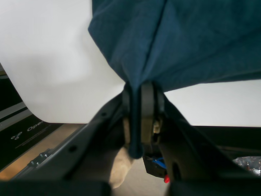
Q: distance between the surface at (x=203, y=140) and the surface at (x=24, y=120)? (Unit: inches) 50.2 inches.
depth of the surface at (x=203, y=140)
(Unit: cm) 6.4 centimetres.
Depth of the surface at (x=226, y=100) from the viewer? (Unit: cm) 14.3 centimetres.
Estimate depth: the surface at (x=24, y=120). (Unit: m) 1.073 metres.
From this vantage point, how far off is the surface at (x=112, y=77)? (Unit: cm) 19.1 centimetres.
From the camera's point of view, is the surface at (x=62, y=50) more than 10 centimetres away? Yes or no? Yes.
